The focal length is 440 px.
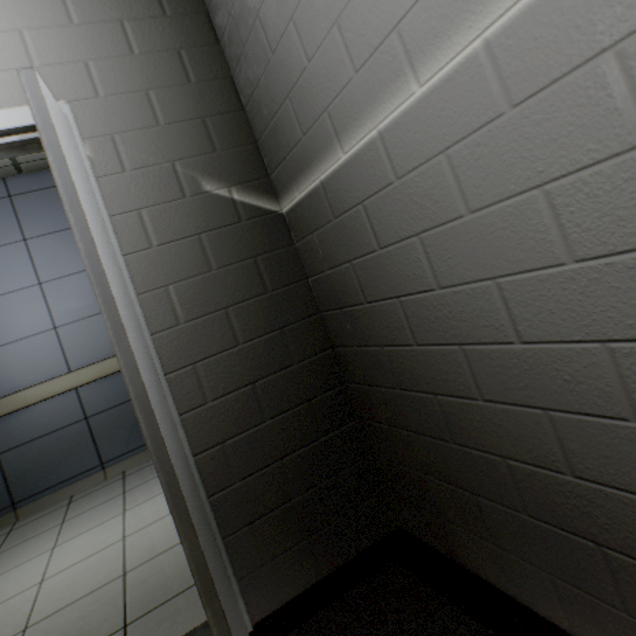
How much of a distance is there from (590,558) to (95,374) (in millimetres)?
4378

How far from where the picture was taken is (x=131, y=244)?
168cm

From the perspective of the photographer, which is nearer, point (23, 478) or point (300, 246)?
point (300, 246)

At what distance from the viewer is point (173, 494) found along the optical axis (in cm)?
133

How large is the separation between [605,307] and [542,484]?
0.56 metres

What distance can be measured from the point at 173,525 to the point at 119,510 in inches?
34.2

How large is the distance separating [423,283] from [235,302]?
844mm

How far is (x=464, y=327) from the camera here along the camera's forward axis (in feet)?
4.11

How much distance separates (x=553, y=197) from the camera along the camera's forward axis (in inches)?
35.1

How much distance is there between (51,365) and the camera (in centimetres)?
431

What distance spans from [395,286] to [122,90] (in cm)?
140

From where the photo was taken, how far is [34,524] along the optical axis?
3.85 meters

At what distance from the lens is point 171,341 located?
1.73 m

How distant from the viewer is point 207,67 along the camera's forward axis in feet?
6.09

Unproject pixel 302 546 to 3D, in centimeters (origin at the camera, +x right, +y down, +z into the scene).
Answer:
(-7, 92, 190)

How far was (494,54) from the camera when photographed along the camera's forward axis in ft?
2.84

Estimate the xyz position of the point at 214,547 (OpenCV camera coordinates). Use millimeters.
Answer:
(-374, 794, 1607)

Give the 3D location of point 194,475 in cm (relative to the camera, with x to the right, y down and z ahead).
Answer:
(-48, 59, 171)

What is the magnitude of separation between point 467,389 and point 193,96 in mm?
1618

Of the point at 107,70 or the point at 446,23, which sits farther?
the point at 107,70

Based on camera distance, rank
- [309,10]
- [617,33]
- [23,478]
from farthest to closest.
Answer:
[23,478], [309,10], [617,33]

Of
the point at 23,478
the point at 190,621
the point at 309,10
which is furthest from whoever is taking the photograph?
the point at 23,478

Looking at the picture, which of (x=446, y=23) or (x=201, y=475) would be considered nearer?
(x=446, y=23)
